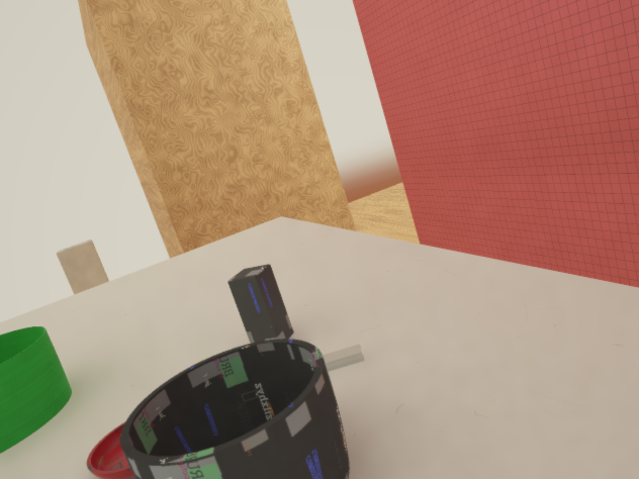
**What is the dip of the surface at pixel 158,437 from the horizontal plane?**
87 deg.

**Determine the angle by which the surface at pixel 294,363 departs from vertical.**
1 deg.

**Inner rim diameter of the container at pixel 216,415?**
0.094m.

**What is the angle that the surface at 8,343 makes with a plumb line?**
0 deg.

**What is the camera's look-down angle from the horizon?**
13 deg.

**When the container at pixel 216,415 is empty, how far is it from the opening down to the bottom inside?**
0.055m.

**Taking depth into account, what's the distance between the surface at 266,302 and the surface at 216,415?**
0.132m.

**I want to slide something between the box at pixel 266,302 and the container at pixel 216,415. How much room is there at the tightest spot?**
0.115m.

